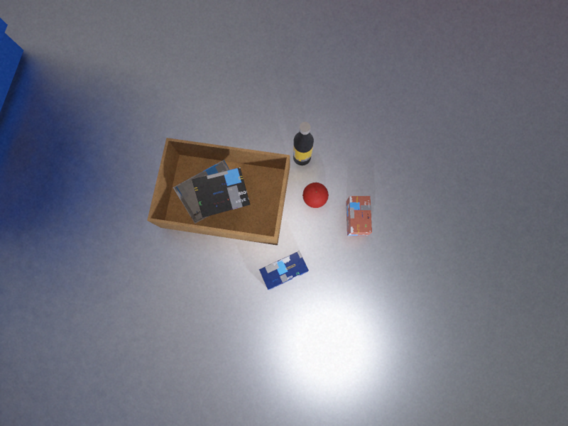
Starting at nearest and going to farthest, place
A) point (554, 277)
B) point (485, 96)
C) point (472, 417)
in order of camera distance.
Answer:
point (472, 417) → point (554, 277) → point (485, 96)

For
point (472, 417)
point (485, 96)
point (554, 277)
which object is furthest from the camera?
point (485, 96)

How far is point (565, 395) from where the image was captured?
1088mm

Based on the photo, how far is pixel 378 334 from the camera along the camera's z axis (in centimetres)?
112.9

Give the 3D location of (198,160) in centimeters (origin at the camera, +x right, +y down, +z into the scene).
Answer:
(-28.5, -17.6, 124.9)

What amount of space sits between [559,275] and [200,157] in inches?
47.03

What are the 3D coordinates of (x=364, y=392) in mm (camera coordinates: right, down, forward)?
(235, 525, 1095)

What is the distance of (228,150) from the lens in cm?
114.7

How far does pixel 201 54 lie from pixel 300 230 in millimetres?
725

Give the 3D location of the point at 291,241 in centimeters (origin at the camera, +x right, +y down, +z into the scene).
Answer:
(2.4, 9.1, 119.1)

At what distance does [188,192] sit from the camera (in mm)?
1173

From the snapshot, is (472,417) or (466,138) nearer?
(472,417)

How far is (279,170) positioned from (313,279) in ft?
1.218

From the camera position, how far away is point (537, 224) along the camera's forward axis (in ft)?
3.918

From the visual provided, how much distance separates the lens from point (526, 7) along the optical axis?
136.3 centimetres

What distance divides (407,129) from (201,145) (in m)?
0.686

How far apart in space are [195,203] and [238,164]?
193 mm

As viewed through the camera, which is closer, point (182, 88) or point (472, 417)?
point (472, 417)

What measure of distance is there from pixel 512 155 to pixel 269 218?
0.833 meters

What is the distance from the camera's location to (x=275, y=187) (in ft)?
4.023

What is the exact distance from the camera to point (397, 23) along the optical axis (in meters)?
1.355

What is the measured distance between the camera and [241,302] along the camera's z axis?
3.783 feet

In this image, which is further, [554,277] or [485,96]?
[485,96]
